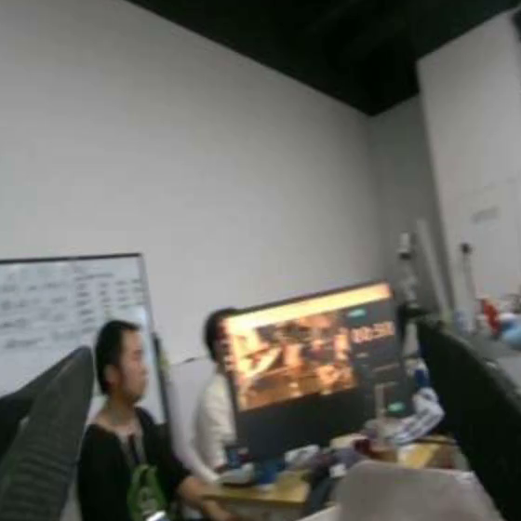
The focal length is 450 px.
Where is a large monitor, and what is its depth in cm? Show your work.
Location: (307, 360)
Edges: (232, 388), (399, 353)
Span in pixels = √((399 - 232)² + (388 - 353)²) = 171 px
Actual span ≈ 55.4 cm
Distance = focal length · actual span / span in pixels = 450 · 55.4 / 171 = 145.8 cm
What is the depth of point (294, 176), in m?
4.634
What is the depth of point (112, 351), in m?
1.842
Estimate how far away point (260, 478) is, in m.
1.573
